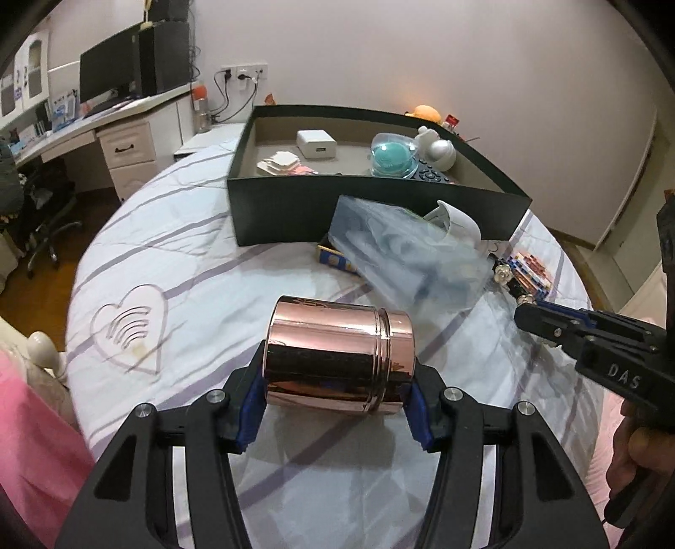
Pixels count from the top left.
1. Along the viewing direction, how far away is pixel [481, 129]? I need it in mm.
It's about 1190 millimeters away.
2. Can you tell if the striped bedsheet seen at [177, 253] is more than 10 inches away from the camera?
No.
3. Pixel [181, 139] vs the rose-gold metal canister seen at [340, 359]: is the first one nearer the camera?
No.
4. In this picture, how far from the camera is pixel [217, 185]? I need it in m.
0.237 meters from the camera.
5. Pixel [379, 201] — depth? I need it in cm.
Approximately 17.4 centimeters.
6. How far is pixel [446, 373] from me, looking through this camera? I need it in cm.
Approximately 13.4 centimeters.
